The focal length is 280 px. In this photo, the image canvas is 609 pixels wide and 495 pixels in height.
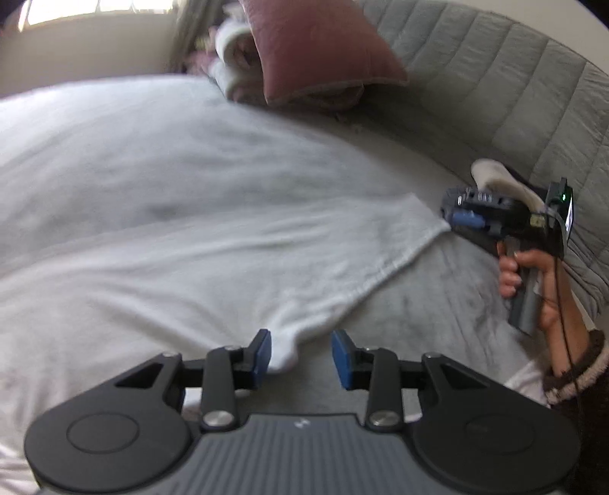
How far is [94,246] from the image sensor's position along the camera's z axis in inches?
7.77

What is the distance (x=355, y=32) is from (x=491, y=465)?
870 millimetres

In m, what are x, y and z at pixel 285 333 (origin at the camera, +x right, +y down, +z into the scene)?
(-0.012, 0.045, 0.194)

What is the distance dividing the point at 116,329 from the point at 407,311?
23.8 centimetres

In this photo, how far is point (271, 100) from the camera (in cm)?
67.3

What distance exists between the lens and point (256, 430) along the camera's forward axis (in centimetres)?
5.5

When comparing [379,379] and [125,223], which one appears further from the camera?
[125,223]

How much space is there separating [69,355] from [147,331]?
0.192ft

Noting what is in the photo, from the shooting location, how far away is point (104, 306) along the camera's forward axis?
0.532 feet

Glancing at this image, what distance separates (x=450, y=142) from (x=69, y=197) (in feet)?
2.943

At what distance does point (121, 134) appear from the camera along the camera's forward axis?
0.386 metres

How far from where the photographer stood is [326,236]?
30.8cm

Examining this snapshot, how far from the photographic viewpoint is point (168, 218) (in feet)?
0.837

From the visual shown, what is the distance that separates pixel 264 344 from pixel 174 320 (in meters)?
0.085

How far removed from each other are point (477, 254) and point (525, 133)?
0.469m

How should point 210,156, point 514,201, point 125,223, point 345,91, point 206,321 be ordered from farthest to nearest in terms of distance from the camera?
point 345,91, point 210,156, point 514,201, point 125,223, point 206,321

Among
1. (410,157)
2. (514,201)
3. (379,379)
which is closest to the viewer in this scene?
(379,379)

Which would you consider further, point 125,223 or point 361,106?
point 361,106

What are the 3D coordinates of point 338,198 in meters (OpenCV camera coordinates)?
(0.052, -0.099, 0.392)

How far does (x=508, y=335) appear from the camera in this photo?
266 mm

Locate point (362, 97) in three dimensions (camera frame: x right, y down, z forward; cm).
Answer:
(22.9, -64.2, 91.4)

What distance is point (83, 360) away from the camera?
129mm

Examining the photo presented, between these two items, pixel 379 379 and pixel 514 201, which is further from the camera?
pixel 514 201
